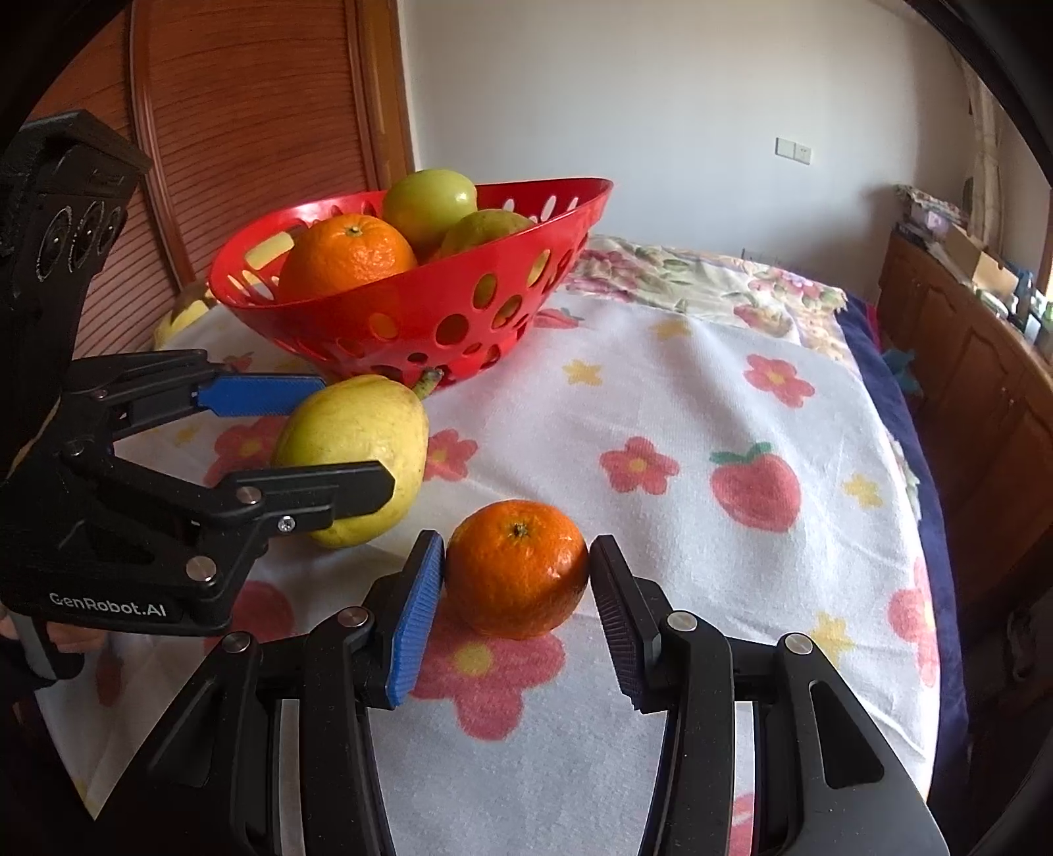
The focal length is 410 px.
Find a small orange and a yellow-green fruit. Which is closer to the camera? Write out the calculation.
Small orange: pixel (517, 560), depth ≈ 10.4 cm
Yellow-green fruit: pixel (367, 417), depth ≈ 13.6 cm
Compare the depths: 10.4 < 13.6
Closer to the camera: small orange
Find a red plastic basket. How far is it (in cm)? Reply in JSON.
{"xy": [455, 313], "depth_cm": 15.6}
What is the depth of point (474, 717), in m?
0.107
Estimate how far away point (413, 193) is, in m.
0.184
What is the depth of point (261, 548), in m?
0.084
